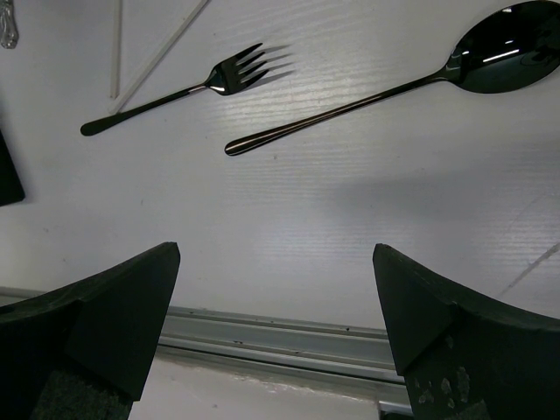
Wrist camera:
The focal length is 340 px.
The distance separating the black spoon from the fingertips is 14.7cm.
